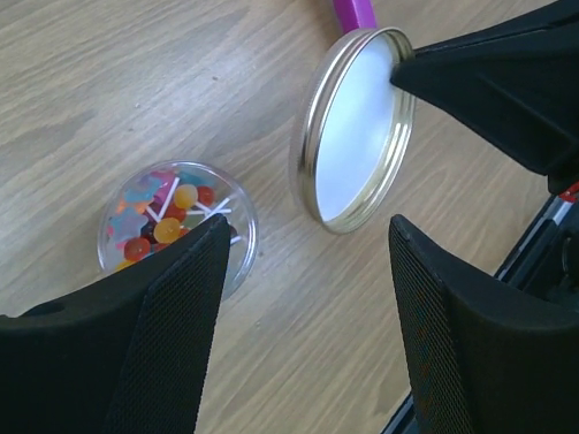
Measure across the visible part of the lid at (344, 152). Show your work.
True size: about 8.1 cm
Edge pixels: (319, 220), (392, 28)
Size in the image = sqrt((392 - 319)^2 + (220 - 28)^2) = 205 px
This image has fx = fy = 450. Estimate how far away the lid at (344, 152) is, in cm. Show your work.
Depth = focal length * true size / size in the image = 450 * 8.1 / 205 = 17.8 cm
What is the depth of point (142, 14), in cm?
30.0
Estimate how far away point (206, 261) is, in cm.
12.0
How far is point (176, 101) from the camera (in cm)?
30.4
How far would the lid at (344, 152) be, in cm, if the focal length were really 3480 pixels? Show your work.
Depth = focal length * true size / size in the image = 3480 * 8.1 / 205 = 137.5 cm
